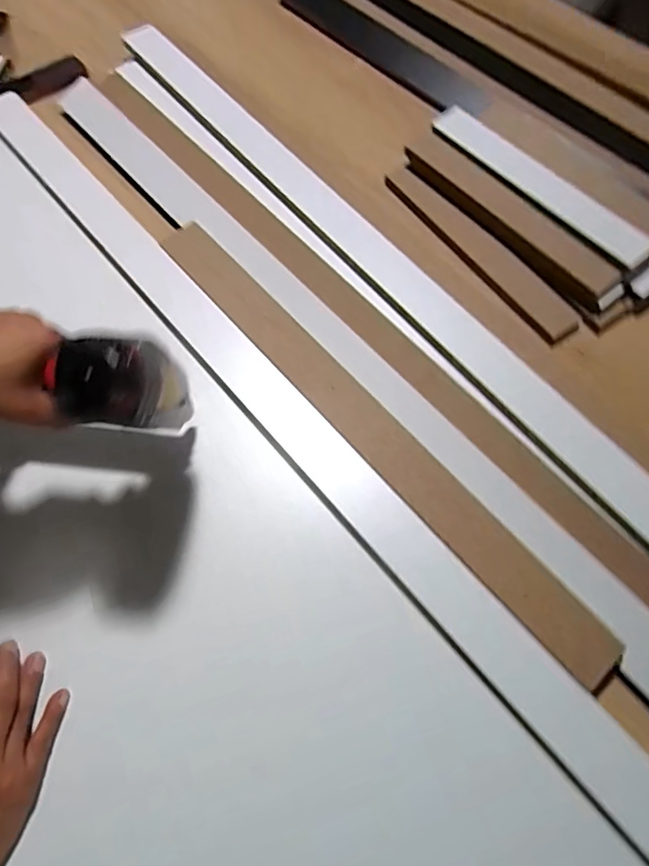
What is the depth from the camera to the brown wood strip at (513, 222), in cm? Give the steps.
Opposite edges: (410, 147), (612, 296)
True size across the view ≈ 29.8 cm
Apparent size = √((612 - 410)² + (296 - 147)²) = 251 px
Focal length ≈ 520 px
Distance = focal length · true size / apparent size = 520 · 29.8 / 251 = 61.7 cm
